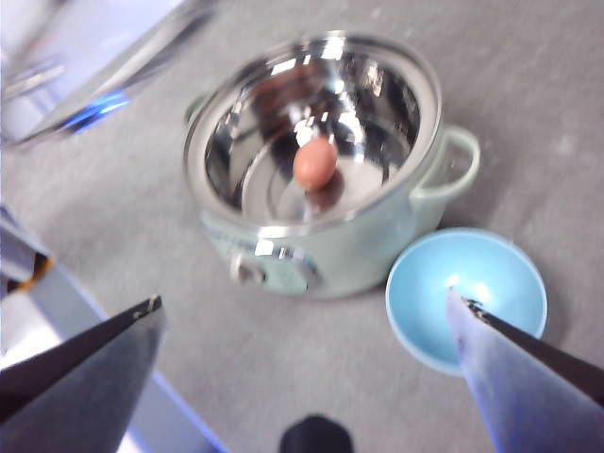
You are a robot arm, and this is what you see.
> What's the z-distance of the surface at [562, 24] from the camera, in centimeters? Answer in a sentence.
The camera is separated from the surface at [562, 24] by 53.7 centimeters.
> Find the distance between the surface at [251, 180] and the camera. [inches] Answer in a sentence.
From the viewpoint of this photo, the surface at [251, 180] is 17.9 inches away.
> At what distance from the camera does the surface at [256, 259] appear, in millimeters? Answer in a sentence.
The distance from the camera to the surface at [256, 259] is 351 millimeters.
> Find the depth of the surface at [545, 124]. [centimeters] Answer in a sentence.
From the viewpoint of this photo, the surface at [545, 124] is 46.6 centimeters away.
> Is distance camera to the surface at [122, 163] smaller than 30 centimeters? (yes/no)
No.
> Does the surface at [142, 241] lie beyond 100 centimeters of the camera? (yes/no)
No.
